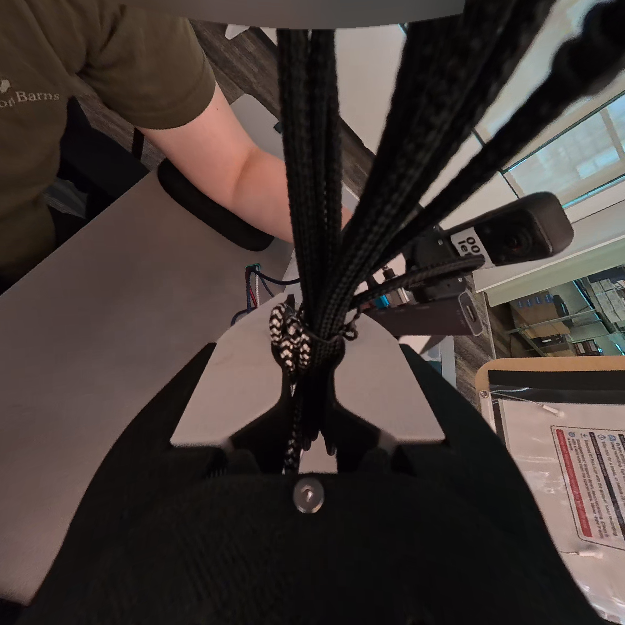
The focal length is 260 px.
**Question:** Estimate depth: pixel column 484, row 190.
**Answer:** 2.659 m

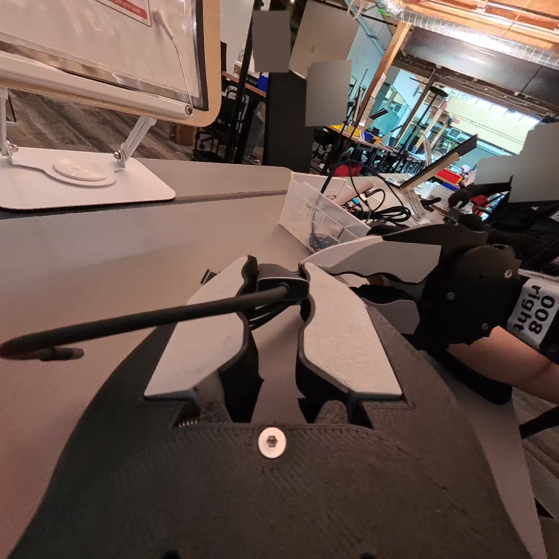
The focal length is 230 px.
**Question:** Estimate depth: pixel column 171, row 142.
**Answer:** 2.712 m

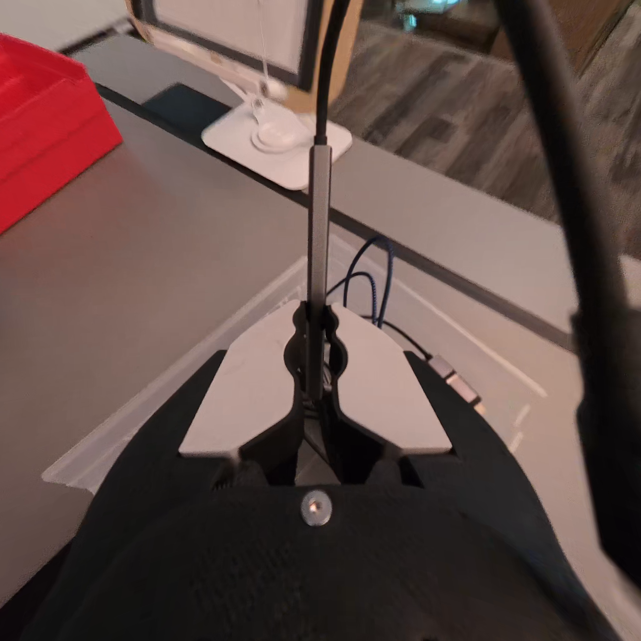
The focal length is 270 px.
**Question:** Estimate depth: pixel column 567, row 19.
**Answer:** 1.574 m

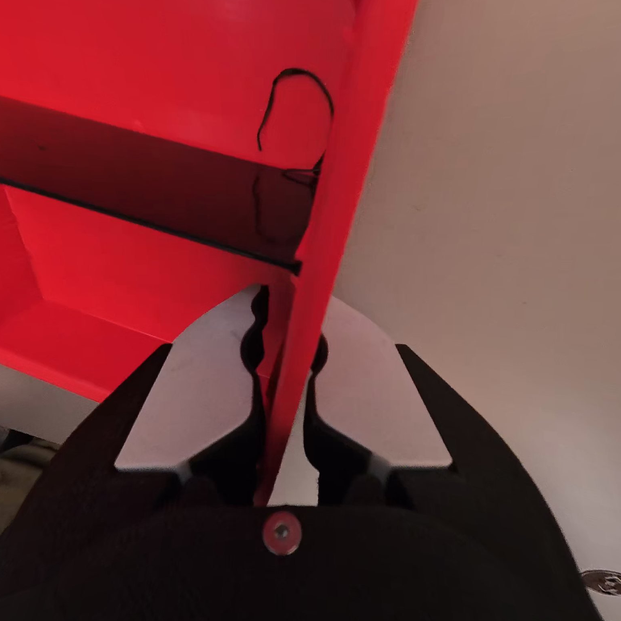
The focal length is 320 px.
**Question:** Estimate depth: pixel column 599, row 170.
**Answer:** 0.118 m

